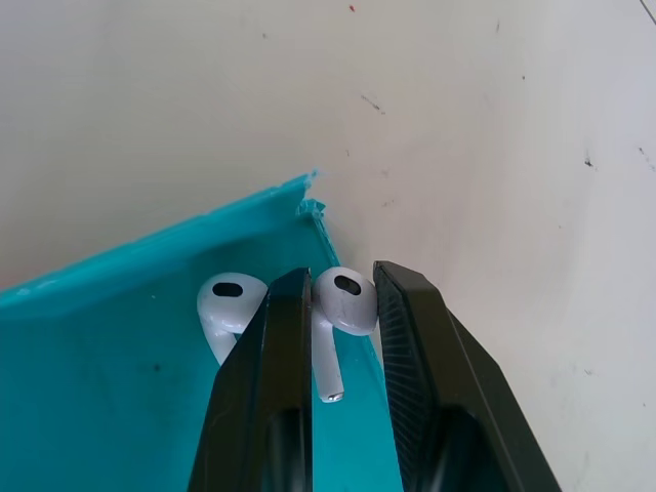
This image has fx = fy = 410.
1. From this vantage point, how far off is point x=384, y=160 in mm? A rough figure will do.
122 mm
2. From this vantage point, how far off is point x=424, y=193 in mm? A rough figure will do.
125 mm
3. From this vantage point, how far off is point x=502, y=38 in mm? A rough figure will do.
136 mm
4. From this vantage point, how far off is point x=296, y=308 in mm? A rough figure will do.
74 mm
